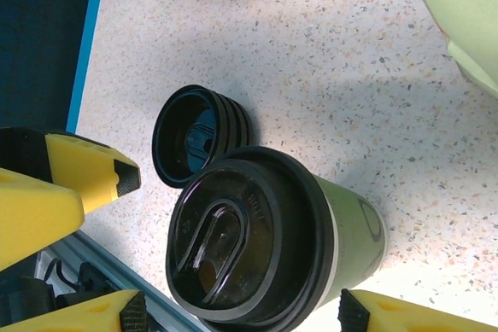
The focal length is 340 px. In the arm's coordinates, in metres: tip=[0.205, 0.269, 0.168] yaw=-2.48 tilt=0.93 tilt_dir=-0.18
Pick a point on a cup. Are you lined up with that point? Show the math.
Cup: pixel (268, 239)
Spot straight below the gripper: (325, 288)
Offset right in the picture ≈ -0.018 m
Offset up in the picture ≈ 0.019 m
Picture right, in the arm's axes = (cos(yaw), sin(yaw)) = (cos(-2.48), sin(-2.48)) = (-0.789, -0.614)
Picture up, in the arm's axes = (-sin(yaw), cos(yaw)) = (0.614, -0.789)
Move = offset right * picture right + offset up * picture up = -0.018 * (-0.789, -0.614) + 0.019 * (0.614, -0.789) = (0.026, -0.004) m
New position = tip + move = (0.205, 0.269) + (0.026, -0.004) = (0.231, 0.265) m
Distance to move = sqrt(0.026^2 + (-0.004)^2) = 0.026 m
Lined up (within 0.02 m)? 0.026 >= 0.02, so no
